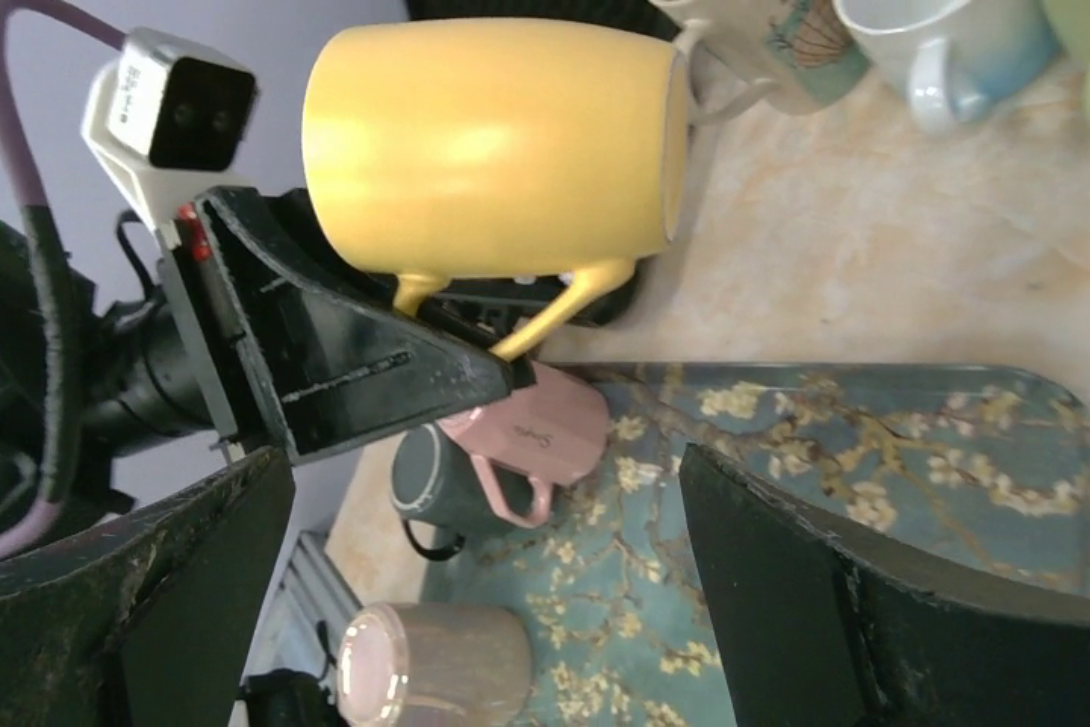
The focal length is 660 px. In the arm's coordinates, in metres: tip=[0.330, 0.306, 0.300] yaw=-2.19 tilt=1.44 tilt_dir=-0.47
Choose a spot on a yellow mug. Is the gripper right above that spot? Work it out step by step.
Yellow mug: at (495, 127)
Spot straight below the gripper: (909, 599)
Error right in the image ≈ 0.017 m (as if seen from straight overhead; perspective puts the point's pixel left of the landing spot)
Error up in the image ≈ 0.083 m
Image right, in the arm's axes = (cos(yaw), sin(yaw)) = (cos(-2.19), sin(-2.19)) = (-0.580, -0.814)
Image up, in the arm's axes = (-sin(yaw), cos(yaw)) = (0.814, -0.580)
Move = error right * image right + error up * image up = 0.017 * (-0.580, -0.814) + 0.083 * (0.814, -0.580) = (0.058, -0.062) m
Target = tip + move = (0.330, 0.306) + (0.058, -0.062) = (0.388, 0.244) m
Distance to move = sqrt(0.058^2 + (-0.062)^2) = 0.085 m
Lined up (within 0.02 m)? 0.085 >= 0.02, so no
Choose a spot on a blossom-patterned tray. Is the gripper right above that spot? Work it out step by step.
Blossom-patterned tray: at (937, 450)
Spot straight below the gripper: (909, 599)
Error right in the image ≈ 0.033 m
Error up in the image ≈ 0.067 m
Image right, in the arm's axes = (cos(yaw), sin(yaw)) = (cos(-2.19), sin(-2.19)) = (-0.580, -0.814)
Image up, in the arm's axes = (-sin(yaw), cos(yaw)) = (0.814, -0.580)
Move = error right * image right + error up * image up = 0.033 * (-0.580, -0.814) + 0.067 * (0.814, -0.580) = (0.035, -0.066) m
Target = tip + move = (0.330, 0.306) + (0.035, -0.066) = (0.365, 0.240) m
Distance to move = sqrt(0.035^2 + (-0.066)^2) = 0.075 m
Lined up (within 0.02 m)? 0.075 >= 0.02, so no
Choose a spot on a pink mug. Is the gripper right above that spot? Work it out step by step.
Pink mug: at (536, 432)
Spot straight below the gripper: (909, 599)
Error right in the image ≈ -0.180 m
Error up in the image ≈ 0.125 m
Image right, in the arm's axes = (cos(yaw), sin(yaw)) = (cos(-2.19), sin(-2.19)) = (-0.580, -0.814)
Image up, in the arm's axes = (-sin(yaw), cos(yaw)) = (0.814, -0.580)
Move = error right * image right + error up * image up = -0.180 * (-0.580, -0.814) + 0.125 * (0.814, -0.580) = (0.206, 0.074) m
Target = tip + move = (0.330, 0.306) + (0.206, 0.074) = (0.536, 0.380) m
Distance to move = sqrt(0.206^2 + 0.074^2) = 0.219 m
Lined up (within 0.02 m)? 0.219 >= 0.02, so no
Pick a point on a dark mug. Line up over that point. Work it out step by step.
Dark mug: at (438, 496)
Spot straight below the gripper: (909, 599)
Error right in the image ≈ -0.269 m
Error up in the image ≈ 0.098 m
Image right, in the arm's axes = (cos(yaw), sin(yaw)) = (cos(-2.19), sin(-2.19)) = (-0.580, -0.814)
Image up, in the arm's axes = (-sin(yaw), cos(yaw)) = (0.814, -0.580)
Move = error right * image right + error up * image up = -0.269 * (-0.580, -0.814) + 0.098 * (0.814, -0.580) = (0.236, 0.162) m
Target = tip + move = (0.330, 0.306) + (0.236, 0.162) = (0.566, 0.468) m
Distance to move = sqrt(0.236^2 + 0.162^2) = 0.286 m
Lined up already (within 0.02 m)? 0.286 >= 0.02, so no
